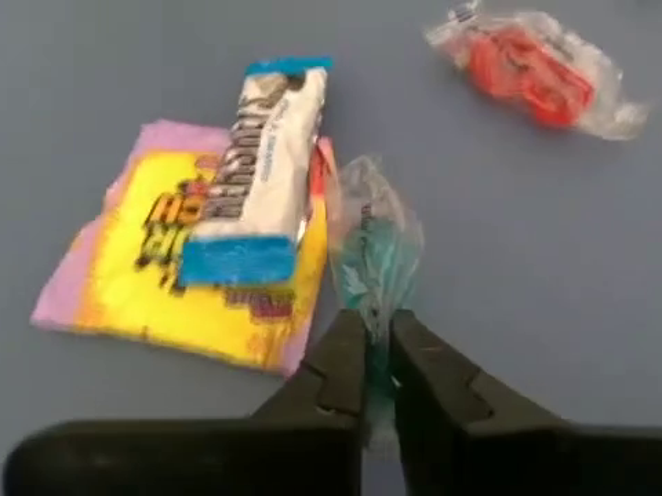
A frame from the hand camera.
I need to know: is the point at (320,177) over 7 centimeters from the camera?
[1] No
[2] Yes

2

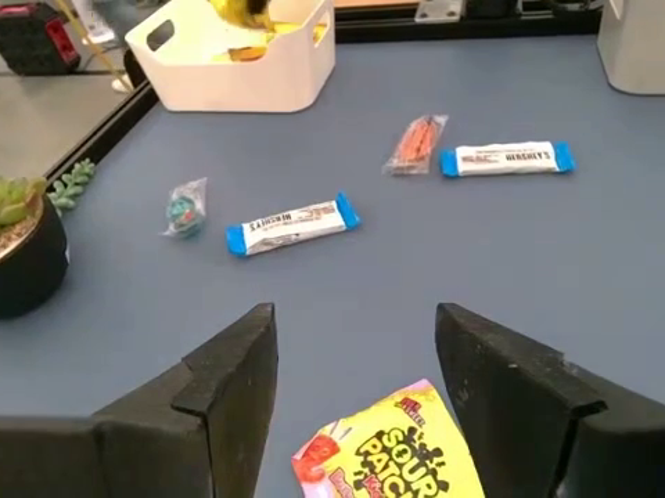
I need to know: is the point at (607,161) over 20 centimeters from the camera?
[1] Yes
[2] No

1

